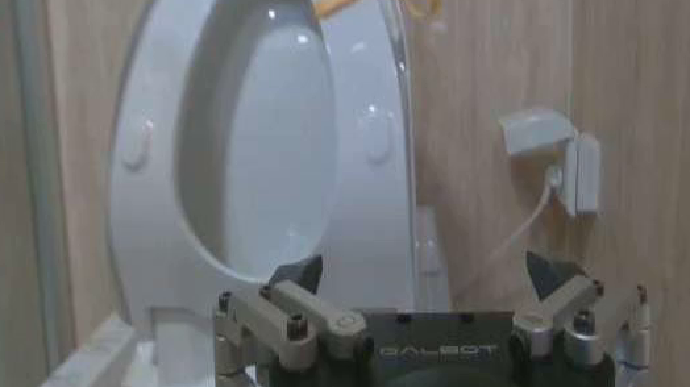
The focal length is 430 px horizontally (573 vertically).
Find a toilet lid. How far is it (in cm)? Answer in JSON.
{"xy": [261, 155], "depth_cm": 53.9}
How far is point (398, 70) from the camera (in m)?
0.46
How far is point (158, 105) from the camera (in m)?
0.48
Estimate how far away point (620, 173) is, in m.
0.59
